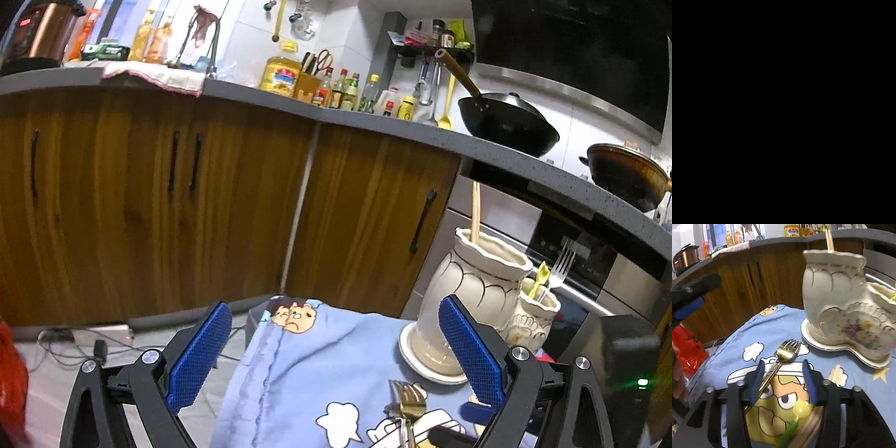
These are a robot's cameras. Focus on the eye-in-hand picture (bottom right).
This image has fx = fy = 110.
pixel (698, 287) depth from viewpoint:
6 cm
Distance (the blue cartoon cloth at (753, 334), the cream ceramic holder at (835, 306)):
17 cm
the yellow-headed green utensil at (801, 412) range from camera:
11 cm
closer to camera (the blue cartoon cloth at (753, 334) vs the cream ceramic holder at (835, 306)):
The cream ceramic holder
